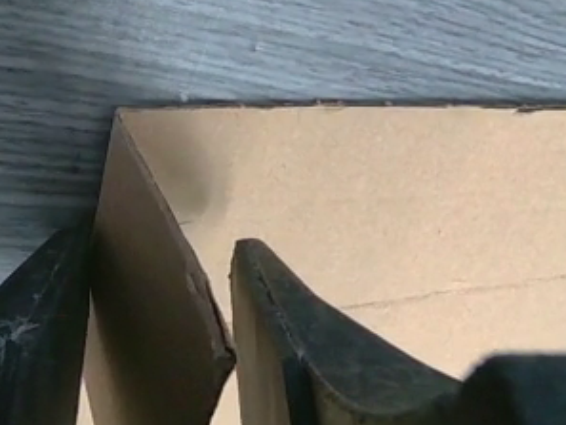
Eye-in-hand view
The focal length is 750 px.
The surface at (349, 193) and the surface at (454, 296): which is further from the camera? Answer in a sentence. In this photo, of the surface at (349, 193) and the surface at (454, 296), the more distant one is the surface at (454, 296).
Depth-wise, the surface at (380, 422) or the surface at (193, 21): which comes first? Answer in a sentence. Comparing the surface at (380, 422) with the surface at (193, 21), the nearer to the camera is the surface at (380, 422).
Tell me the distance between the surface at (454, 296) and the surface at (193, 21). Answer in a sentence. The surface at (193, 21) lies at a distance from the surface at (454, 296) of about 0.130 m.
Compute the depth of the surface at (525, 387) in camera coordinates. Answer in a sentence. The camera is separated from the surface at (525, 387) by 0.039 m.
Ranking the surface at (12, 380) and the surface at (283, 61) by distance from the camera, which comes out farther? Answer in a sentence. Depth comparison of the surface at (12, 380) and the surface at (283, 61): the farther is the surface at (283, 61).
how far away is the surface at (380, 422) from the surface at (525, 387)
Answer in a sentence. Taking depth into account, the surface at (525, 387) and the surface at (380, 422) are 0.014 m apart.
